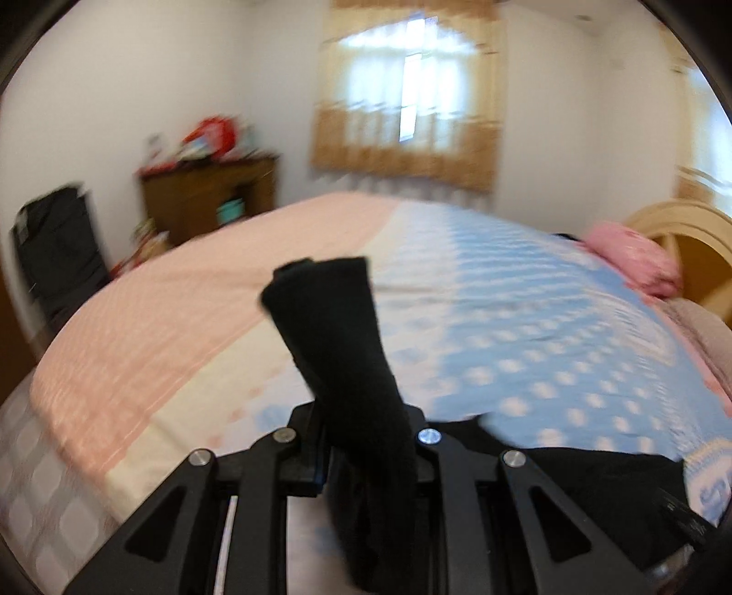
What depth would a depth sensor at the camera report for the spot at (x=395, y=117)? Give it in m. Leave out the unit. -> 1.8
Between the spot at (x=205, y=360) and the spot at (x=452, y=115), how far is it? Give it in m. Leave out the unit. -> 2.3
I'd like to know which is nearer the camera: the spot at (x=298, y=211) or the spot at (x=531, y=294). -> spot at (x=531, y=294)
